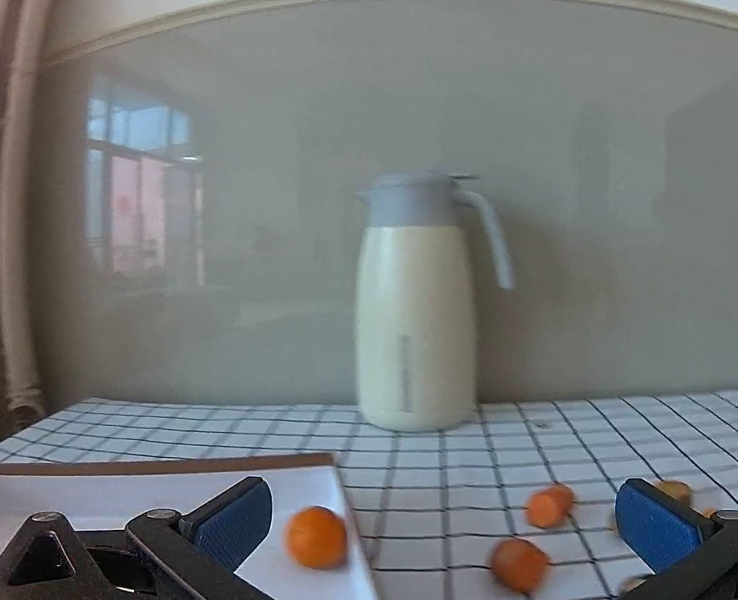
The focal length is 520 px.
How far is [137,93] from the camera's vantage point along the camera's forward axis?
2.221ft

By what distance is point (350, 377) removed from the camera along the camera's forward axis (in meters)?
0.66

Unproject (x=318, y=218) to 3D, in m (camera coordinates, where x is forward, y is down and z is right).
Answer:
(0.654, -0.103, -0.064)

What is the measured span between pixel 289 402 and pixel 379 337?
0.20 metres

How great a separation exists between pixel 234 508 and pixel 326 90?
0.62 metres

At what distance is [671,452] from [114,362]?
2.370 feet

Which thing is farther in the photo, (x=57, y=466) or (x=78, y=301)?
(x=78, y=301)

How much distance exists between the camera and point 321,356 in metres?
0.66

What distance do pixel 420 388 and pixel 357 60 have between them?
1.384ft

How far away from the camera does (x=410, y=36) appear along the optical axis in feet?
2.05

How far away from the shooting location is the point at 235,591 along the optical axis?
0.07 metres

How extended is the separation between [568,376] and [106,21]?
88.3 cm

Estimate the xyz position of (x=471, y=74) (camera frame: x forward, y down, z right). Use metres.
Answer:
(0.618, -0.290, 0.121)

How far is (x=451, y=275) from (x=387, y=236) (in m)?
0.08

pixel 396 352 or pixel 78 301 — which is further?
pixel 78 301

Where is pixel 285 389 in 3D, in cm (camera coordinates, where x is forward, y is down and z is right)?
(67.2, 11.4, -11.0)

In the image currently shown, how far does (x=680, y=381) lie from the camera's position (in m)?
0.61

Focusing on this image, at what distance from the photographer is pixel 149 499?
1.153 feet

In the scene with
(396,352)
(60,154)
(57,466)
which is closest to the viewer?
(57,466)

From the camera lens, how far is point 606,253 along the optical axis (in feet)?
2.01

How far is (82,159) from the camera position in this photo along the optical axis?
69.3cm

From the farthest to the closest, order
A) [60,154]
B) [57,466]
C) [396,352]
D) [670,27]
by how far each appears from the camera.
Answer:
[60,154] > [670,27] > [396,352] > [57,466]

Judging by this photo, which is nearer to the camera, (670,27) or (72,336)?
(670,27)
